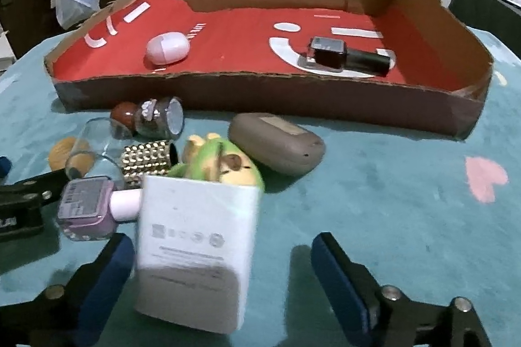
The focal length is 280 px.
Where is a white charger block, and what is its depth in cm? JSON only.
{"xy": [195, 227], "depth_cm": 9.7}
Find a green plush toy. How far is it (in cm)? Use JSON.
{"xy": [210, 158], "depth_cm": 13.1}
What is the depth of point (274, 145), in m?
0.132
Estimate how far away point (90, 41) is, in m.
0.260
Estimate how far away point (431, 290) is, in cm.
9.5
